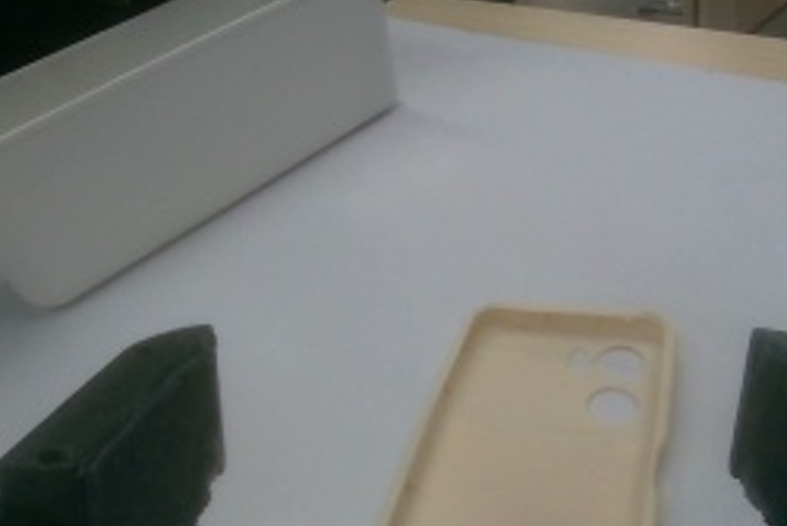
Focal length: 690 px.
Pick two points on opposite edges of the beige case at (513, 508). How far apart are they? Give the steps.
True span ≈ 8.2 cm
Endpoints: (398, 494), (651, 525)
Span in pixels = √((651 - 398)² + (525 - 494)²) = 255 px
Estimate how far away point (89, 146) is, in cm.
33.5
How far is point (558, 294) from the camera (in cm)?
29.1
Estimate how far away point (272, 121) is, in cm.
39.5
